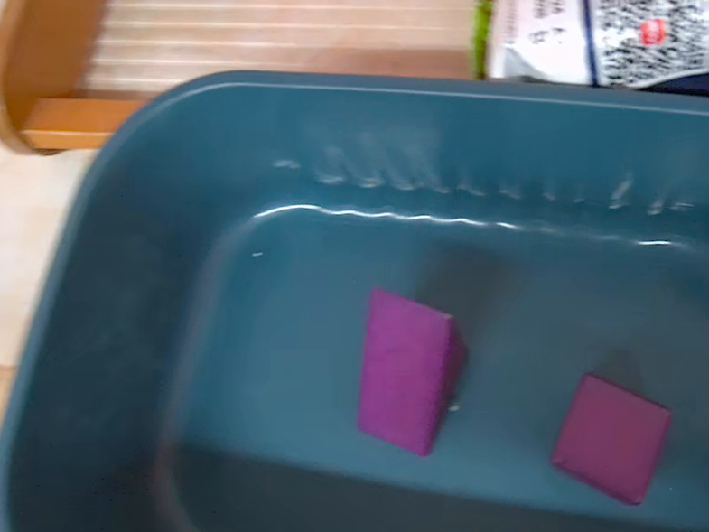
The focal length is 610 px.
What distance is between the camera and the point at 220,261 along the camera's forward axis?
25.9 cm

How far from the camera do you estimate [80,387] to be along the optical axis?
0.210 meters

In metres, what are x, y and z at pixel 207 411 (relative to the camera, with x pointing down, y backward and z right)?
(0.053, -0.242, -0.055)

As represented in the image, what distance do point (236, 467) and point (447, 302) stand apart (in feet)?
0.322

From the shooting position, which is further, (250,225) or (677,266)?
(250,225)

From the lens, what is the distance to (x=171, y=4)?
323 mm

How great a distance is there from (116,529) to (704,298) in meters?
0.218

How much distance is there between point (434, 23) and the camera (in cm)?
28.0

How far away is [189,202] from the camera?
24.4cm

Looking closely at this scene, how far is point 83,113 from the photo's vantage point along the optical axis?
0.282m

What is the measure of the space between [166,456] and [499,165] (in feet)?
0.520

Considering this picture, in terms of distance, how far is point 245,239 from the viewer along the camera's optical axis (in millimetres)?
261

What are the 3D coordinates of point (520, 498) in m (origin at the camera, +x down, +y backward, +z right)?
(0.076, -0.201, 0.059)

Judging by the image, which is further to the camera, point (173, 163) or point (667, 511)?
point (173, 163)

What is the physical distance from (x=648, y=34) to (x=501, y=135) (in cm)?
5.1

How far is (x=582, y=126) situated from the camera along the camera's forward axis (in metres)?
0.183

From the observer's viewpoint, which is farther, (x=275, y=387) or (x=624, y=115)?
(x=275, y=387)
